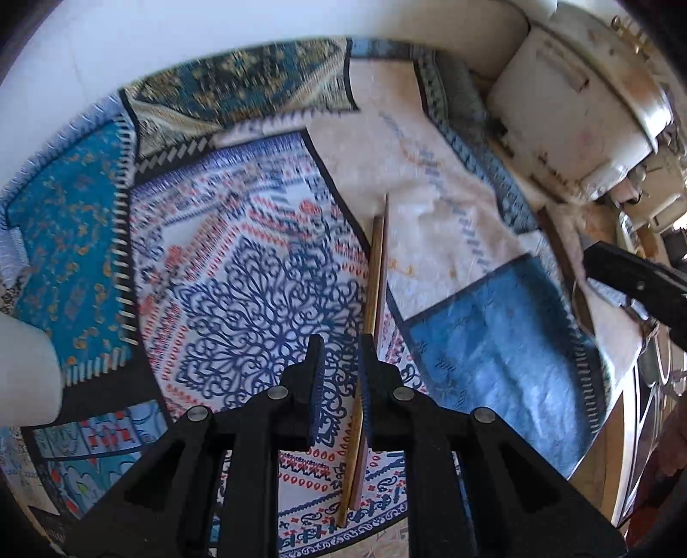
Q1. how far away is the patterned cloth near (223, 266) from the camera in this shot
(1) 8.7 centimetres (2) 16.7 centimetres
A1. (2)

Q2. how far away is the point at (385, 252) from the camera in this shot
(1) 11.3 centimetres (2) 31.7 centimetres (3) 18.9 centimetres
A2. (3)

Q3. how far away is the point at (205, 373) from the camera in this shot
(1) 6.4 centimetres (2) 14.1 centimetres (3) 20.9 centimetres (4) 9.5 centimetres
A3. (2)

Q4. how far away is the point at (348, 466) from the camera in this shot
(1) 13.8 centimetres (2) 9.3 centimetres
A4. (1)

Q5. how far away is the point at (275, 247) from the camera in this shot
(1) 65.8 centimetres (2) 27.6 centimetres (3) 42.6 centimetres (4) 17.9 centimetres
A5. (4)

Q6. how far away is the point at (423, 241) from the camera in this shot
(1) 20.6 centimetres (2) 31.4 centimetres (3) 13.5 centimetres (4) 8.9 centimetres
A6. (1)

